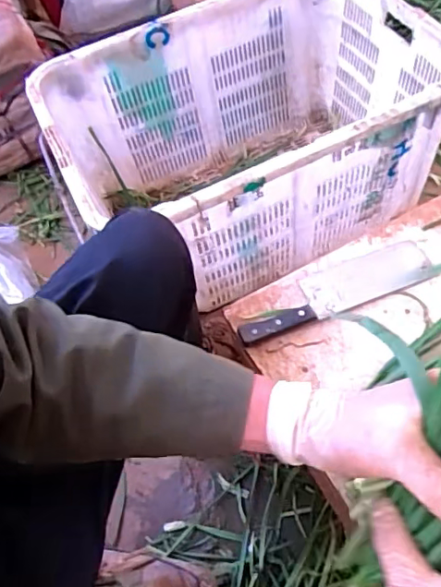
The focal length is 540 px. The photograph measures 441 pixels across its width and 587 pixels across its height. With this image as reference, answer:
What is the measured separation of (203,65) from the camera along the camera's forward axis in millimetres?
1195

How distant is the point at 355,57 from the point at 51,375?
110.3 centimetres

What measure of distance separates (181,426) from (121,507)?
632 mm

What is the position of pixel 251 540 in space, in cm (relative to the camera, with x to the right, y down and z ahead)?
(5.1, 39.7, 86.2)

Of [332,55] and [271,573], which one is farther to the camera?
[332,55]

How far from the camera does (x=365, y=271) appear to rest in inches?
28.96

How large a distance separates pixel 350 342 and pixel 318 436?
332 mm

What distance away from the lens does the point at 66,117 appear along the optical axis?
3.680 ft

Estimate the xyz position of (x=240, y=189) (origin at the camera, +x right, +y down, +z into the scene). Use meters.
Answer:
(0.031, -0.155, 0.807)

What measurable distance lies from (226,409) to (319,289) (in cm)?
37.4

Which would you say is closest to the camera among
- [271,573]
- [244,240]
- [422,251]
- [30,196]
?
[422,251]

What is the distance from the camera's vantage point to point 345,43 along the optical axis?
1219 mm

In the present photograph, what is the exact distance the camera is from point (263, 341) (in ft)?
2.257

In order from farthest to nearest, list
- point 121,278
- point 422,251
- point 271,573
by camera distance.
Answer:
1. point 271,573
2. point 422,251
3. point 121,278

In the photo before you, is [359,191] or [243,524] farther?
[359,191]

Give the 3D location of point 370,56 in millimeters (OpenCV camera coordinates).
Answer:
(325, -515, 1168)

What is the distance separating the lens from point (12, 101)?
1376 millimetres

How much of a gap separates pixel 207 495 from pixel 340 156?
2.018ft

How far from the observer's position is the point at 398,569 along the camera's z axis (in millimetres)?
339

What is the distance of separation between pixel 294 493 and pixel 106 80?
87.3cm

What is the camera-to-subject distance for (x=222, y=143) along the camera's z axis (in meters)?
1.347

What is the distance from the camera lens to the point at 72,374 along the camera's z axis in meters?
0.385

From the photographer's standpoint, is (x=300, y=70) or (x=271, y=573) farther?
(x=300, y=70)
